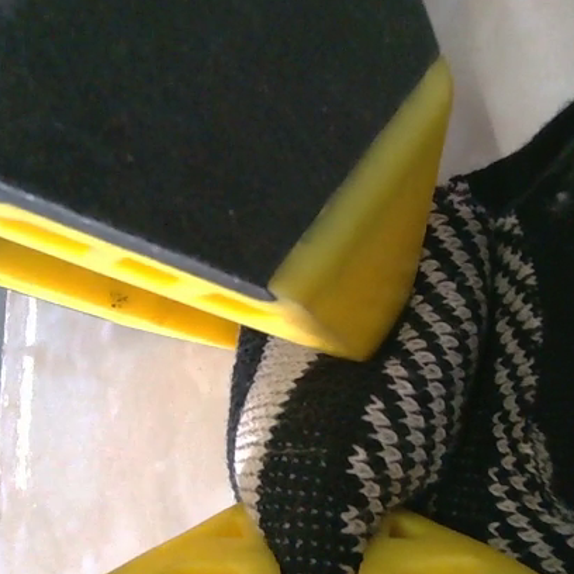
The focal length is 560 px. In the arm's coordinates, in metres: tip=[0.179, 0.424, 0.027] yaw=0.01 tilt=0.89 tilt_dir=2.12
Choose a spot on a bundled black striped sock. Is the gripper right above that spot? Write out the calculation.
Bundled black striped sock: pixel (549, 400)
Where the gripper would land: (347, 530)
Offset right in the image ~ 0.041 m
Offset up in the image ~ 0.020 m
Image right, in the arm's axes = (cos(yaw), sin(yaw)) = (cos(0.01), sin(0.01)) = (1.000, 0.010)
Image up, in the arm's axes = (-sin(yaw), cos(yaw)) = (-0.010, 1.000)
Move = offset right * image right + offset up * image up = 0.041 * (1.000, 0.010) + 0.020 * (-0.010, 1.000) = (0.041, 0.020) m
Target = tip + move = (0.179, 0.424) + (0.041, 0.020) = (0.220, 0.444) m
Length of the move = sqrt(0.041**2 + 0.020**2) = 0.046 m
Lined up (within 0.02 m)? 0.046 >= 0.02, so no
